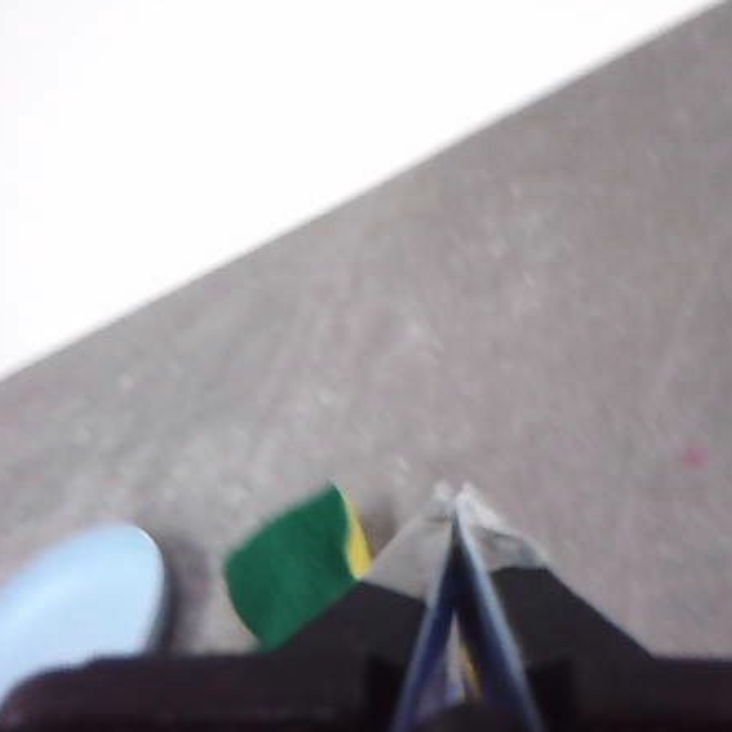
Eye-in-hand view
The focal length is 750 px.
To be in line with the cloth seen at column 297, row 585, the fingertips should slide 6.7cm left.
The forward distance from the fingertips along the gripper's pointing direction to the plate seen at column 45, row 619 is 25.7cm.
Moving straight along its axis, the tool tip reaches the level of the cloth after 15.0cm.
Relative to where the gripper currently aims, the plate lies 25.0cm left and 23.8cm down.
